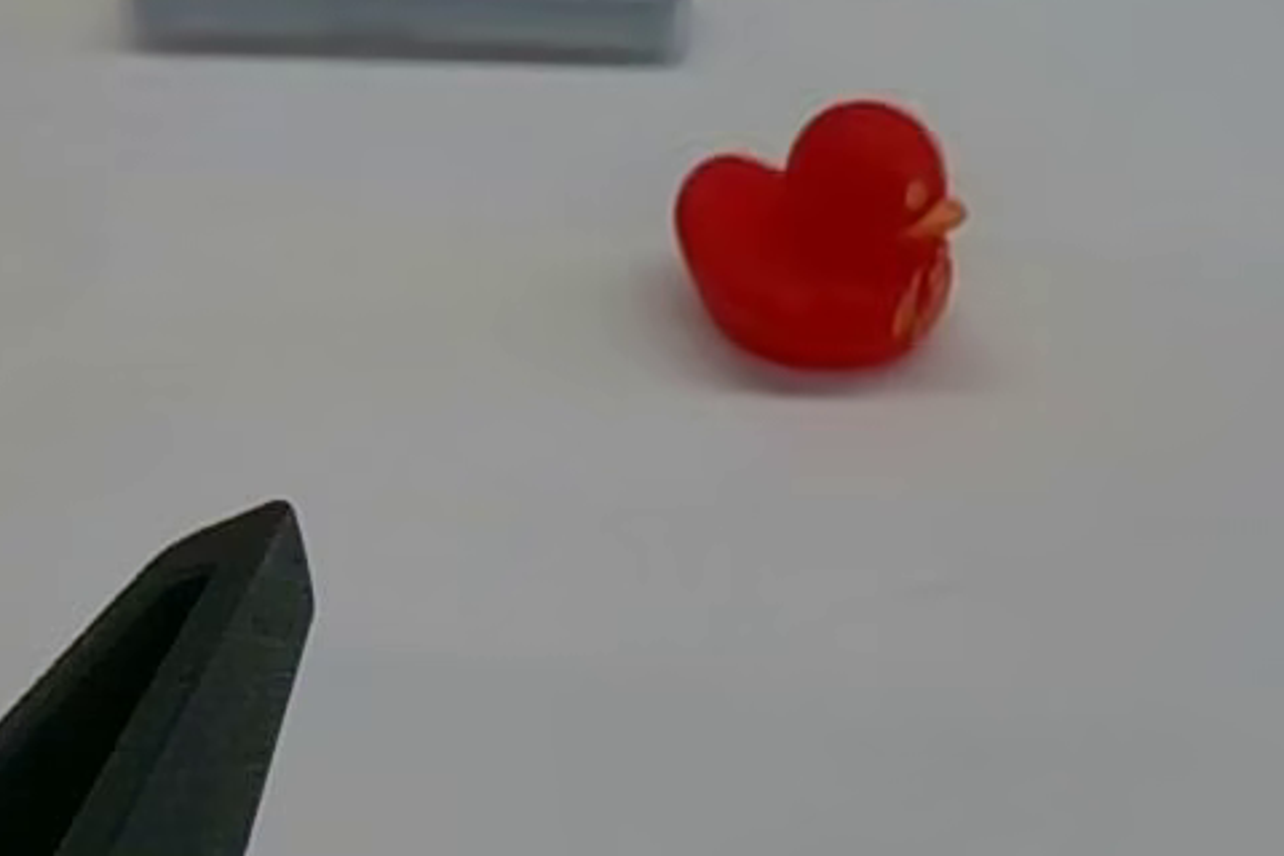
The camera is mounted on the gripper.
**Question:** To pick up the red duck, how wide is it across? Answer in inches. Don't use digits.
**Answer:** Two inches.

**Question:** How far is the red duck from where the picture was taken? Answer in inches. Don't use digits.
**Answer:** Twelve inches.

